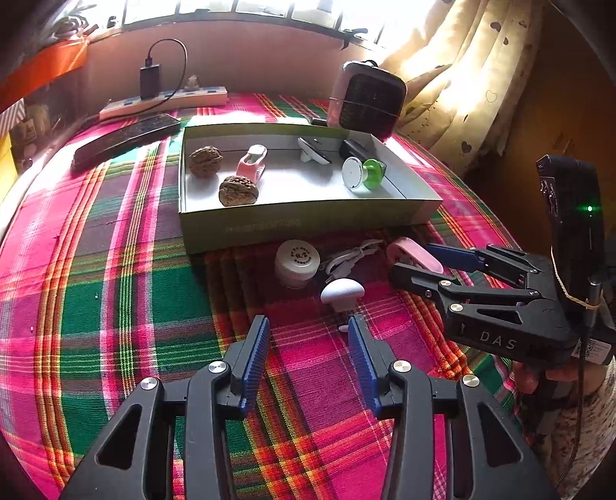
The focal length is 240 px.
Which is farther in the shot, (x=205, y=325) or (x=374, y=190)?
(x=374, y=190)

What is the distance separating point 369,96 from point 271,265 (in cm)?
30.7

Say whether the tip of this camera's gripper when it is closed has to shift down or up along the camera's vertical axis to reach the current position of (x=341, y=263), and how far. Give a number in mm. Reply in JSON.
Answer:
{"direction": "up", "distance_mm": 33}

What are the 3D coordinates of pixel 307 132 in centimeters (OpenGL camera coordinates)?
(-0.1, 15.3, -25.4)

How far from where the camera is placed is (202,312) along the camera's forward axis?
0.411 feet

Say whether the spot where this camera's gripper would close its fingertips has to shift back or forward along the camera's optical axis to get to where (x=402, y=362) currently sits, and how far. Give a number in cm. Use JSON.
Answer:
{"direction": "back", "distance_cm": 5.4}

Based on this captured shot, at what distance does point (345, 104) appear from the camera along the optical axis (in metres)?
0.299

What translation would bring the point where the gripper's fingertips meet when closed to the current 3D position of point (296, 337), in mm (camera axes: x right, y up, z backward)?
(-6, -9, 0)

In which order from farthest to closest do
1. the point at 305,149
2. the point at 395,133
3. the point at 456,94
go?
the point at 456,94 > the point at 395,133 > the point at 305,149

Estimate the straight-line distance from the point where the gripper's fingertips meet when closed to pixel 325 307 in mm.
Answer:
21

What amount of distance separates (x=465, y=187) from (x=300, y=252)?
1.411 feet

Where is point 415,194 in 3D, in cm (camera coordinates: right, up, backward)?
(12.4, 7.7, -24.7)

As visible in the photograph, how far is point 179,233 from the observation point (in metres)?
0.154

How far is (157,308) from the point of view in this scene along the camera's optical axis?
0.118m

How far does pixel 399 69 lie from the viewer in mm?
464

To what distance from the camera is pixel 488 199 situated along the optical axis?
2.660 feet

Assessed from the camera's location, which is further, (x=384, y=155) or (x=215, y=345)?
(x=384, y=155)

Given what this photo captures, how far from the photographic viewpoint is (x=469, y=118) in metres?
0.636

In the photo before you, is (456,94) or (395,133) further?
(456,94)

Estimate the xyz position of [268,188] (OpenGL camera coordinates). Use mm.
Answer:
(-36, 66, -207)

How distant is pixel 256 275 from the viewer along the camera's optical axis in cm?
15.0

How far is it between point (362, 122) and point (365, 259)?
0.259 m

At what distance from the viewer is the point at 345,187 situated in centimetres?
24.1

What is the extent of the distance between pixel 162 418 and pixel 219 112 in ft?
1.361

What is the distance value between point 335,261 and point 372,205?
2.32 inches

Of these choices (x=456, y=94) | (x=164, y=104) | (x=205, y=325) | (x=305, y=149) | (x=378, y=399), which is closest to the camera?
(x=378, y=399)

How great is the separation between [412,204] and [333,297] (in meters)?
0.124
